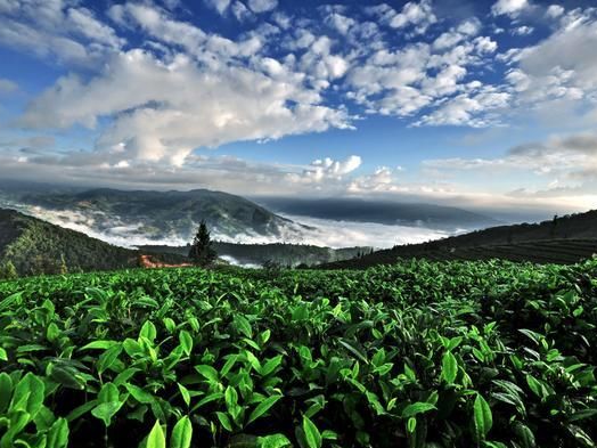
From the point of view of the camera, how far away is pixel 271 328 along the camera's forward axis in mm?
2784

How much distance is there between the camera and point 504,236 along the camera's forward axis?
2638 inches

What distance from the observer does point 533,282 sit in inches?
192

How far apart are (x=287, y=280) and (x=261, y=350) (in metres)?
7.91

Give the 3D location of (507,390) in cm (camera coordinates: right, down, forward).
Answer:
(117, 93, 202)

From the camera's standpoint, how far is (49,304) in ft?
8.86

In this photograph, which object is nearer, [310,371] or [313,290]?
[310,371]

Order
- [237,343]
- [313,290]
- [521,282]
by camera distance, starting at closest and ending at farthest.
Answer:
[237,343]
[521,282]
[313,290]

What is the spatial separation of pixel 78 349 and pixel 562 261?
31.2 metres

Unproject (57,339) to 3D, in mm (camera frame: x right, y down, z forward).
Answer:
(-1397, 670, 2176)

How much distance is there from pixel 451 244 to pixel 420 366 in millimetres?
59945

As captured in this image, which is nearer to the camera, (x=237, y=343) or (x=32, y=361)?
(x=32, y=361)

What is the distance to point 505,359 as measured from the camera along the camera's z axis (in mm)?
2528

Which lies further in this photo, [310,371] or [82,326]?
[82,326]

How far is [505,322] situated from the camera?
4.11 m

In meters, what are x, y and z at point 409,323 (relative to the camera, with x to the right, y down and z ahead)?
(0.95, 0.85, 3.11)

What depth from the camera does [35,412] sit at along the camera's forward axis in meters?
1.39

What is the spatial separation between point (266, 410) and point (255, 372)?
0.38m

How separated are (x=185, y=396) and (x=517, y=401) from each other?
1687 mm

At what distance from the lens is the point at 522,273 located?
698cm

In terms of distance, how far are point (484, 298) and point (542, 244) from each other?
3744cm

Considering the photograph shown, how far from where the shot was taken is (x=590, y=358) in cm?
319

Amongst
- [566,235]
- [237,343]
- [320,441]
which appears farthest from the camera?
[566,235]
